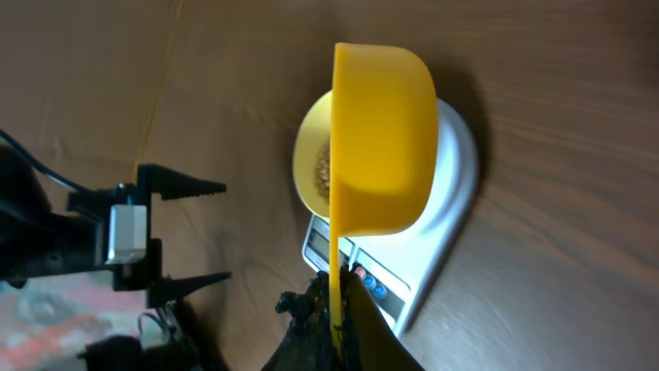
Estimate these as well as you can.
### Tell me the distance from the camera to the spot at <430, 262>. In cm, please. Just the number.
28.6

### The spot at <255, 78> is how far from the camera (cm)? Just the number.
55.5

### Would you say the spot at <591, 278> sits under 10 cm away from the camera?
No

